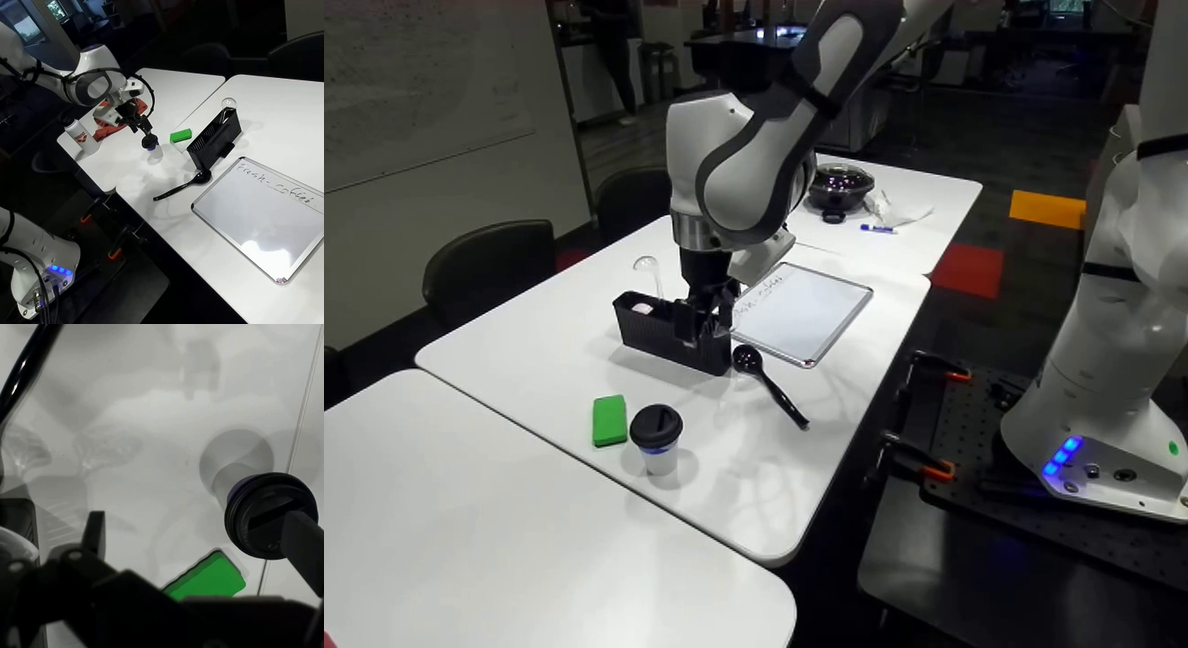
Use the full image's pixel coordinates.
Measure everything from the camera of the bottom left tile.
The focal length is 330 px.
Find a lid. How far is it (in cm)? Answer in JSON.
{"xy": [256, 518], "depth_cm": 27.5}
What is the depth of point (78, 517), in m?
0.38
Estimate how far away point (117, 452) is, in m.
0.35
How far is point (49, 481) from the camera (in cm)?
36.2
